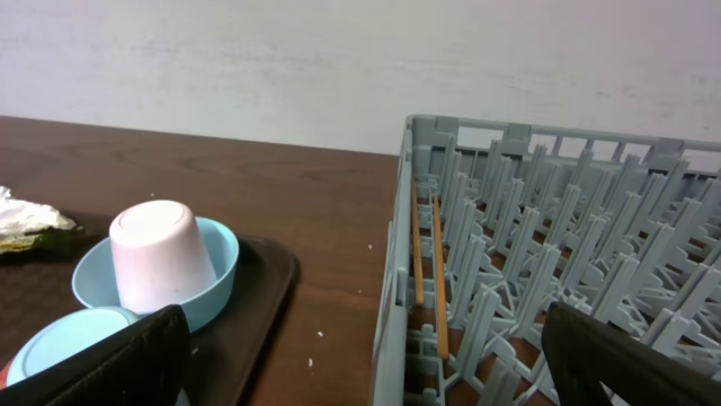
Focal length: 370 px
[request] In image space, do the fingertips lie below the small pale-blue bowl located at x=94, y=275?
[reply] Yes.
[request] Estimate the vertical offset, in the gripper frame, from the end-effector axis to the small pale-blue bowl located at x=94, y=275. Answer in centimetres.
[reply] Down: 10 centimetres.
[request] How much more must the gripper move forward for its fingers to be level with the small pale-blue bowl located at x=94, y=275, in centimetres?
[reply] About 16 centimetres.
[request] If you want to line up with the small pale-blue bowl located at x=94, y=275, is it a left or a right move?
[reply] Left.
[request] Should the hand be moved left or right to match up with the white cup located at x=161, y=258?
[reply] Left.
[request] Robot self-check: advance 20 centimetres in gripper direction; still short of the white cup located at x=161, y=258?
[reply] No.
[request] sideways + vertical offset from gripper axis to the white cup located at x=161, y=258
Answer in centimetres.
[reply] Left: 14 centimetres and down: 7 centimetres.
